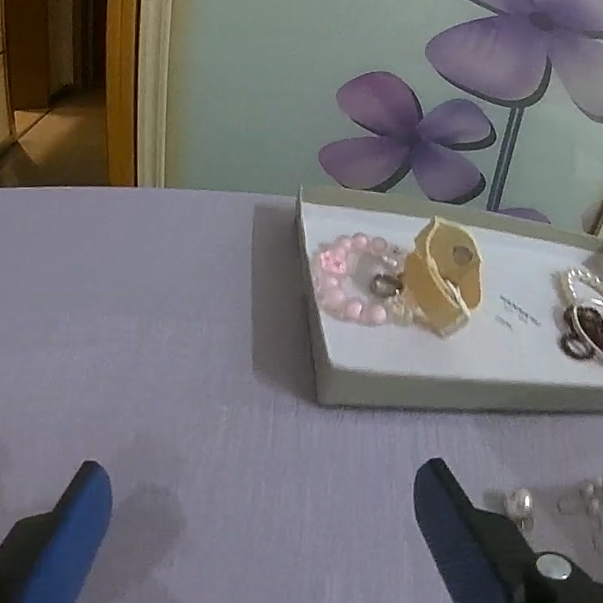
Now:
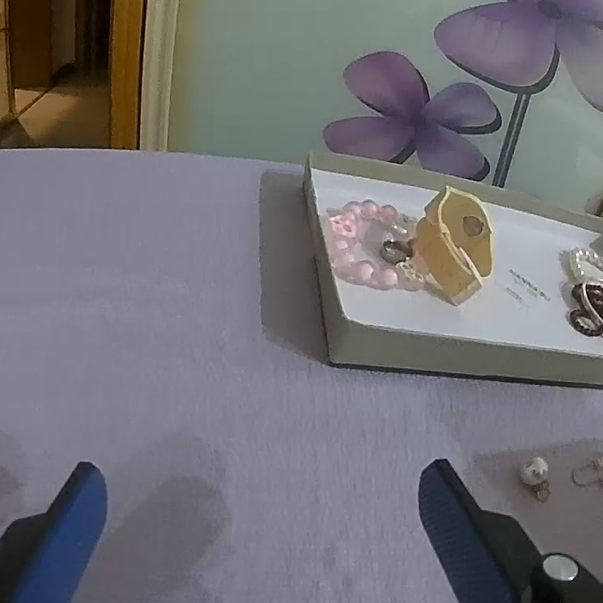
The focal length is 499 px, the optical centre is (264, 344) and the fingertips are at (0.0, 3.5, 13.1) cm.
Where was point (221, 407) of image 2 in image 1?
[209, 447]
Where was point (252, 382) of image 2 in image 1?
[241, 423]
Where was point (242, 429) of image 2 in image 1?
[229, 468]
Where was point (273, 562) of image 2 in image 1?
[261, 591]
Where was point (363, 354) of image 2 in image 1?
[351, 393]
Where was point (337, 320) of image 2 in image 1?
[325, 362]
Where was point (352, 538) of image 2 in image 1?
[337, 570]
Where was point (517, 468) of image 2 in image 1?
[502, 500]
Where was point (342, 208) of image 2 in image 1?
[333, 242]
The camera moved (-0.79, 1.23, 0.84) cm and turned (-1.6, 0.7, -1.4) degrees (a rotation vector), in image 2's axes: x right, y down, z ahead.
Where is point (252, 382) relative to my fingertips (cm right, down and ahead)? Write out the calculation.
Same point in image 1: (241, 423)
Lens distortion: small
Without the rotation = (241, 423) rotated by (1.6, -0.7, 1.4) degrees = (233, 408)
Disparity in y = 408 - 382 = 26 px
Pixels from centre = 408 - 344 = 64 px
Depth = (focal length * move down - pixels from centre * move ahead) / disparity = (499 * 1.23 - 64 * 0.84) / 26 = (613.77 - 53.76) / 26 = 560.01 / 26 = 21.5 cm
Right of the camera = (x - centre x) * depth / focal length = (252 - 264) * 21.5 / 499 = -0.5 cm
Down from the camera = (y - centre y) * depth / focal length = (382 - 344) * 21.5 / 499 = 1.6 cm
Offset = (right, down, depth) - fingertips = (-0.5, 1.6, 21.5) - (0.0, 3.5, 13.1) = (-0.5, -1.9, 8.4) cm
Would closing now pinch that exact spot? no
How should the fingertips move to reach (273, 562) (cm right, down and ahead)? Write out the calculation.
Same point in image 1: (261, 591)
Lens distortion: too large to triangulate
Depth ~ 15.3 cm
Right of the camera ~ 0.3 cm
Down from the camera ~ 7.2 cm
Offset = (right, down, depth) - fingertips = (0.3, 7.2, 15.3) - (0.0, 3.5, 13.1) = (0.3, 3.7, 2.2) cm
Would closing now pinch that exact spot? no
